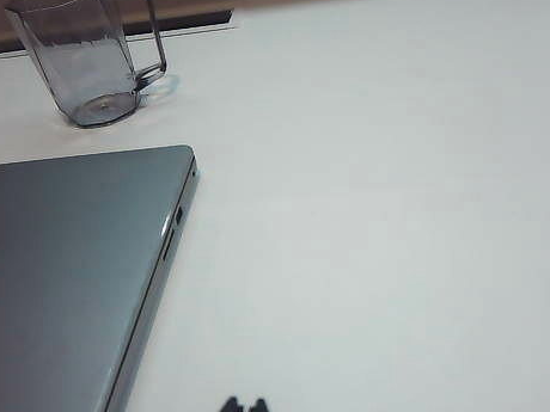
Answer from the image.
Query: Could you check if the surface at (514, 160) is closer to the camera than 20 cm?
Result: no
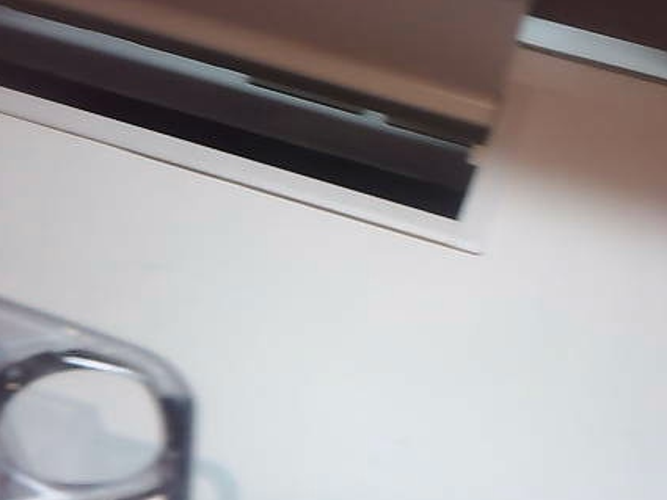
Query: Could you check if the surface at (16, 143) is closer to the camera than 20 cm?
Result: no
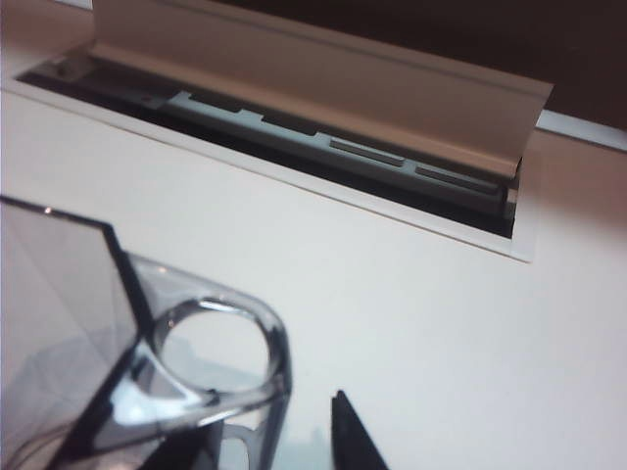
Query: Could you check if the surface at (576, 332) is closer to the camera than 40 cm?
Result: yes
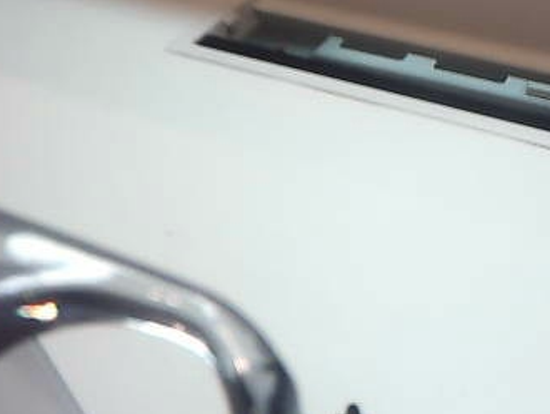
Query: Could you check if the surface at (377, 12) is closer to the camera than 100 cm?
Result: yes
